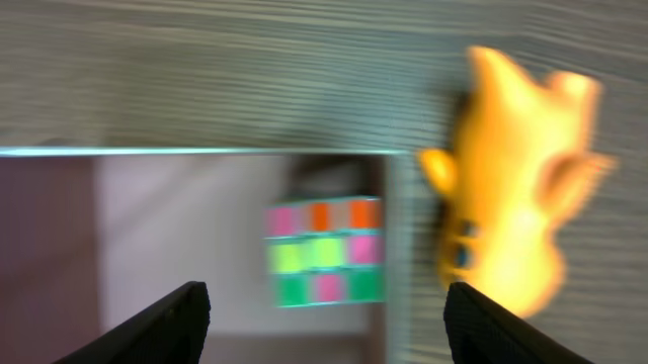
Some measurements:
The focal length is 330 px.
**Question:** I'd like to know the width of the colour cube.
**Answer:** approx. 59 millimetres

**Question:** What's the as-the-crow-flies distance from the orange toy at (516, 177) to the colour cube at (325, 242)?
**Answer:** approx. 101 millimetres

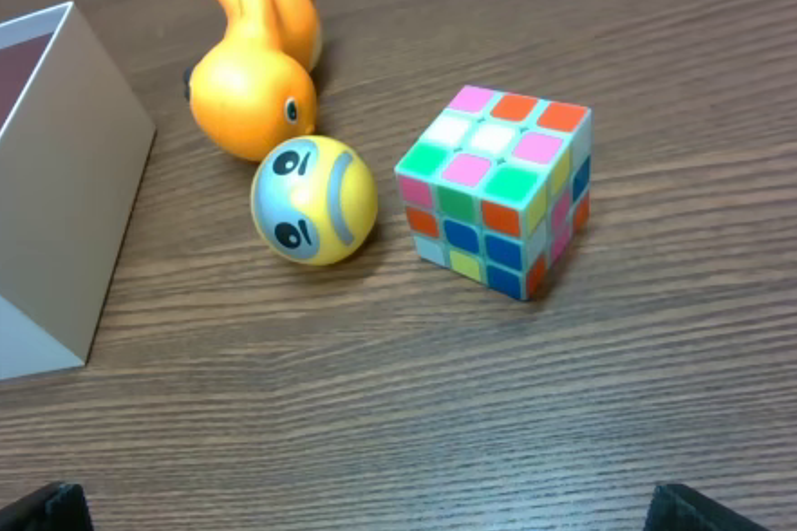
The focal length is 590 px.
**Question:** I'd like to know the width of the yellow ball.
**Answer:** approx. 54 millimetres

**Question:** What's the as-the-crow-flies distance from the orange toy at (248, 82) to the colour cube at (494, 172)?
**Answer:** approx. 154 millimetres

